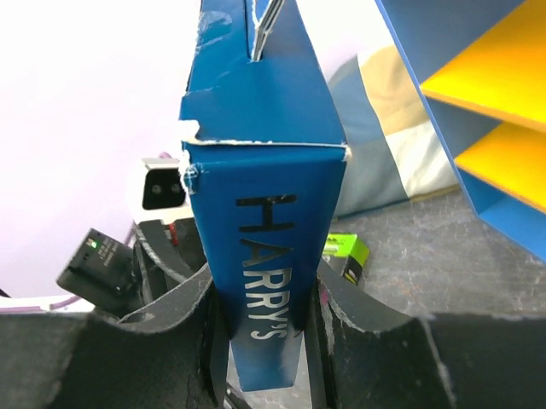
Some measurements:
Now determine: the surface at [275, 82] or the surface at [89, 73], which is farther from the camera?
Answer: The surface at [89, 73]
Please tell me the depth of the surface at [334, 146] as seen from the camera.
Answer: 6.3 cm
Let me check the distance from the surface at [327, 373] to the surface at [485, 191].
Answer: 55.6 cm
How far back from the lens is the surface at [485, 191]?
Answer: 51.9 cm
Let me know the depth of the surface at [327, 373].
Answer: 7.0 cm
